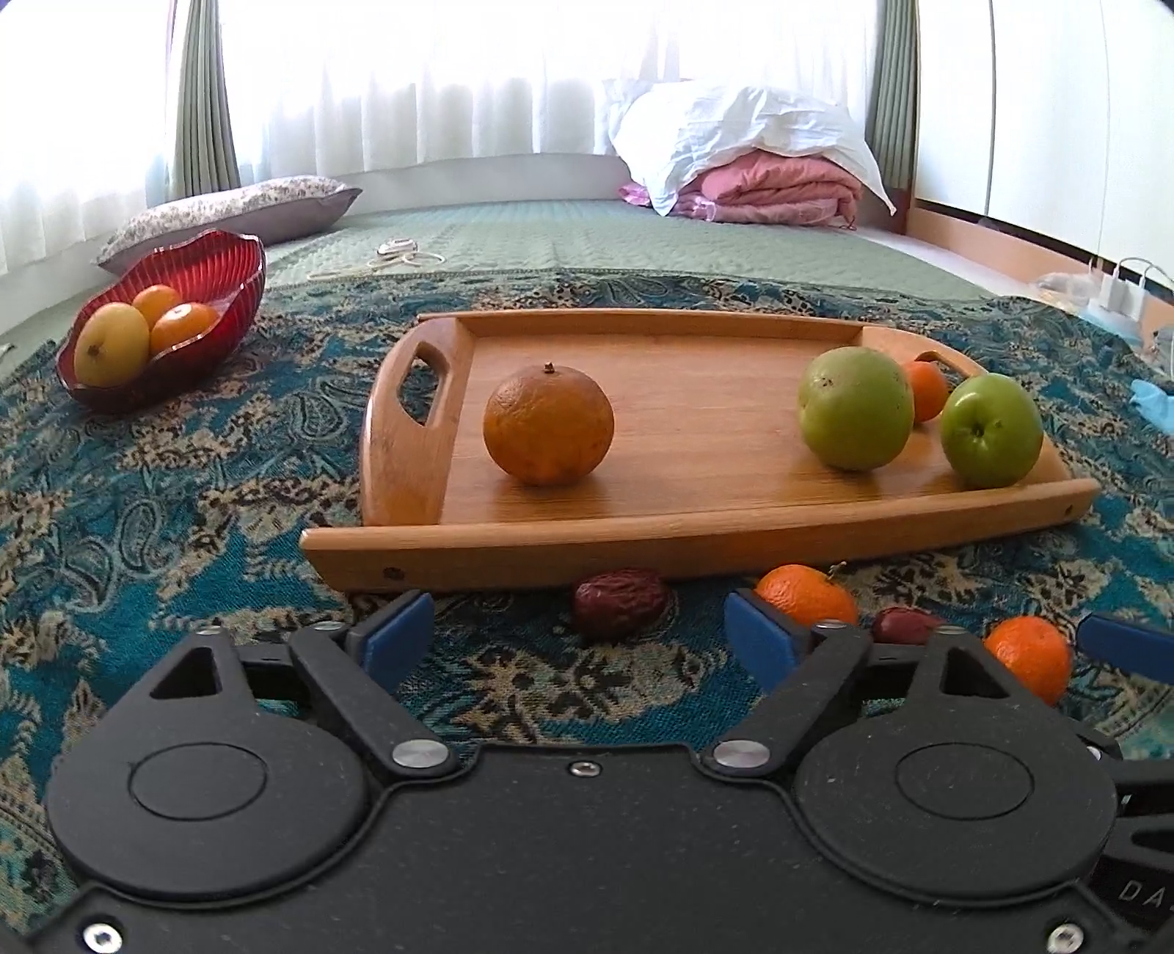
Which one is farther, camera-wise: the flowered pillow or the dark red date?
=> the flowered pillow
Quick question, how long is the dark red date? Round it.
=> 0.03 m
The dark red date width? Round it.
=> 0.02 m
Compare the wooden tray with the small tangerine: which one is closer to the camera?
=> the wooden tray
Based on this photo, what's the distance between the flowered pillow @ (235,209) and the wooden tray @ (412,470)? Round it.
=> 1.22 m
